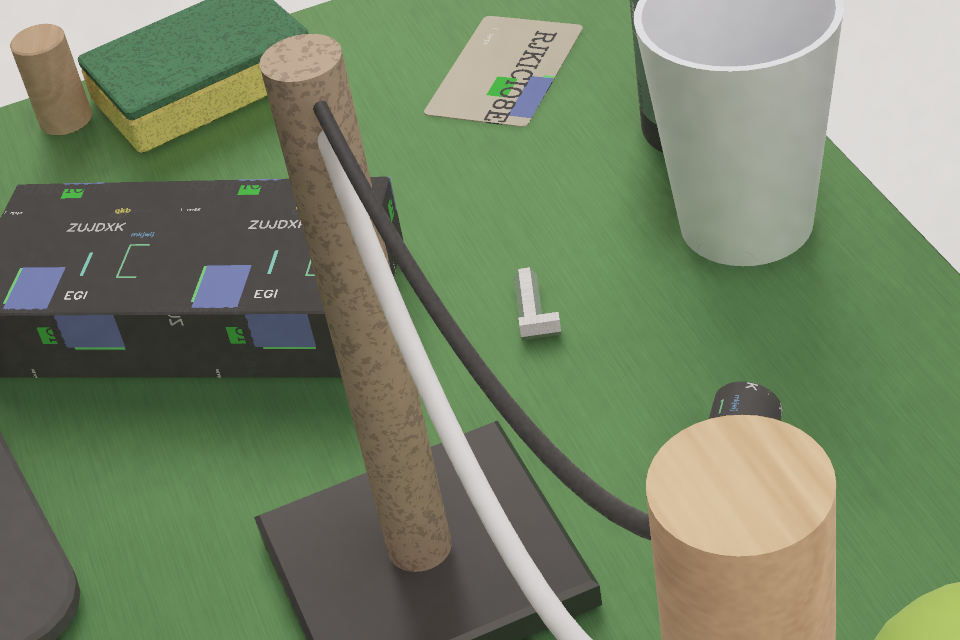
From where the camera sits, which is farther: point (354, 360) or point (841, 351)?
point (841, 351)

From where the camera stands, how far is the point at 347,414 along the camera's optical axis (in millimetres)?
706

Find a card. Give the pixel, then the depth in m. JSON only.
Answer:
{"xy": [504, 71], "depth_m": 0.866}

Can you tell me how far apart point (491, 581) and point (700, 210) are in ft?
0.641

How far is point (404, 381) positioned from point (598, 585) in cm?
10.7

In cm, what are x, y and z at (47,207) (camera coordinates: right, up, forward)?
(-19.0, 4.9, 77.3)

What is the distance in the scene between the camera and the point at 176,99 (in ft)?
2.786

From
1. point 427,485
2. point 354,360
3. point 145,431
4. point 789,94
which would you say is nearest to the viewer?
point 354,360

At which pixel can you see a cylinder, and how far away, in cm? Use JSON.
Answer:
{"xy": [51, 79], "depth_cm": 85.6}

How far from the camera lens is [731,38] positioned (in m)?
0.735

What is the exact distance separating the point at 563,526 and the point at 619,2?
349 mm

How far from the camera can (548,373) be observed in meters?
0.708

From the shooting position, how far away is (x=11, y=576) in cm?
65.3

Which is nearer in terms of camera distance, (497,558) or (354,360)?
(354,360)

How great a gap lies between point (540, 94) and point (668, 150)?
14.6 centimetres

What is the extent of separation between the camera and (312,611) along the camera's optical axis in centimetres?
61.5

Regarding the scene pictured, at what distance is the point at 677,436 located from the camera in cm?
26.5

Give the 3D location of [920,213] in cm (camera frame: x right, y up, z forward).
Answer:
(42.7, 10.3, 170.6)

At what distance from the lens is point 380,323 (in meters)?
0.544
